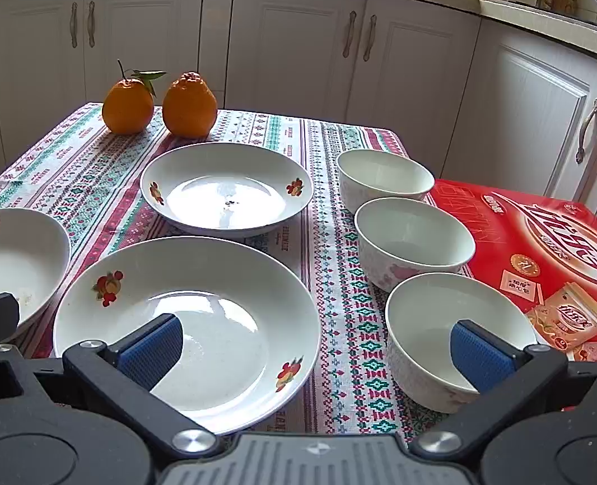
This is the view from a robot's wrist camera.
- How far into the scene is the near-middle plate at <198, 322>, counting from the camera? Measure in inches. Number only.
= 11.9
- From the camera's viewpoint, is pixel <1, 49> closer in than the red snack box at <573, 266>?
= No
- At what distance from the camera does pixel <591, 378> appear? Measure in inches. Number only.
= 2.9
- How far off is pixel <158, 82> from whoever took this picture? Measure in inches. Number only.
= 45.0
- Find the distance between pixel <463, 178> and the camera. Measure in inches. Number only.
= 48.8
